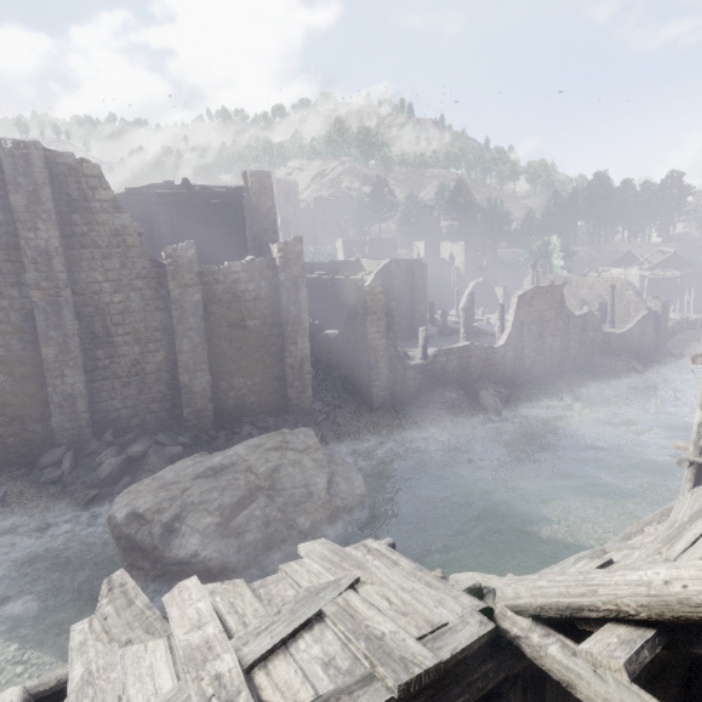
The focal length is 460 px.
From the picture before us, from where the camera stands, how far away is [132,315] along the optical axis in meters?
21.3

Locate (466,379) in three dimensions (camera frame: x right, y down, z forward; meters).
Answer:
(7.84, 1.92, 30.08)

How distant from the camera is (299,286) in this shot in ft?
77.0

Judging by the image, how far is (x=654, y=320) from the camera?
127ft

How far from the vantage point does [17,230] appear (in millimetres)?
18917

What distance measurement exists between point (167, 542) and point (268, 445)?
468 cm

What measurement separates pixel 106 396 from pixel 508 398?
2288 cm

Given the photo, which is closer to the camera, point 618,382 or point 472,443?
point 472,443

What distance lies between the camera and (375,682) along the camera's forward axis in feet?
14.1

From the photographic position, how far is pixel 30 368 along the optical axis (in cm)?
2015

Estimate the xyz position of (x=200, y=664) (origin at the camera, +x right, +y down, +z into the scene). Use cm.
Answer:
(-147, 312, 473)

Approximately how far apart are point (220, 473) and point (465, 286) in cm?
5231

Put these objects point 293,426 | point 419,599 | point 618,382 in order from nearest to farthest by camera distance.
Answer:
point 419,599 → point 293,426 → point 618,382

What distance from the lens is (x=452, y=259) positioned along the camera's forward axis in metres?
69.4

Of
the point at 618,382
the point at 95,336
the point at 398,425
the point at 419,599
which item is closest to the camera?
the point at 419,599

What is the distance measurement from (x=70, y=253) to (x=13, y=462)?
29.8 ft

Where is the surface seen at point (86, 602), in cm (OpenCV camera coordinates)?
(-760, 731, 1408)

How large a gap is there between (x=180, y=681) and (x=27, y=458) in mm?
20132

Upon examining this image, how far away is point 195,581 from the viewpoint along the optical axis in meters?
6.71

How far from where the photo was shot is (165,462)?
20576mm

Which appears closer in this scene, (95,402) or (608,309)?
(95,402)

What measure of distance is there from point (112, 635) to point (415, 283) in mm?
34880
